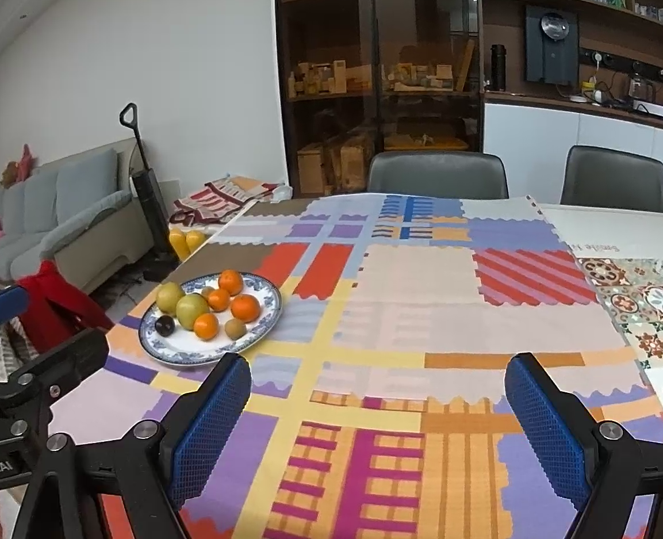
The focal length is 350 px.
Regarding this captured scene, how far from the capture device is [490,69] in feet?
4.177

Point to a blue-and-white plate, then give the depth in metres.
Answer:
(268,318), 0.465 metres

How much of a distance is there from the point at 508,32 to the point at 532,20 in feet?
0.469

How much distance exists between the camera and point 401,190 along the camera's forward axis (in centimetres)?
89.5

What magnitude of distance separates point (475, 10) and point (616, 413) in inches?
56.00

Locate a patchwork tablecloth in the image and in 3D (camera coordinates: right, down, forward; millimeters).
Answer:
(390, 320), at (76, 66, 456)

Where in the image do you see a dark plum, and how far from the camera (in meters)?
[164,325], 0.451 meters

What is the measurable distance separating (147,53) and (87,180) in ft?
3.063

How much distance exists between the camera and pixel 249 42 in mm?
1574

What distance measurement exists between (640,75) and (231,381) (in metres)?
2.088

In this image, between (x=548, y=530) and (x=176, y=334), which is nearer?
(x=548, y=530)

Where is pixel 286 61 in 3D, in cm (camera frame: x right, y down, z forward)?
(-21.9, -88.5, 133.5)

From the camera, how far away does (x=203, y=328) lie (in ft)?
1.434

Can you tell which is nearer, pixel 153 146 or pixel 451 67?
pixel 451 67

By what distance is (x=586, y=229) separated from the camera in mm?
621

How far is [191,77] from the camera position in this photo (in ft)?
5.676

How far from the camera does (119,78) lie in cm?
181.9

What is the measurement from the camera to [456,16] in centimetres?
108.8

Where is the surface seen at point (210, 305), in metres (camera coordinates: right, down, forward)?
(-0.178, 0.053, 0.497)

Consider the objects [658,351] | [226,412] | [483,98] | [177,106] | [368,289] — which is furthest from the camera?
[177,106]
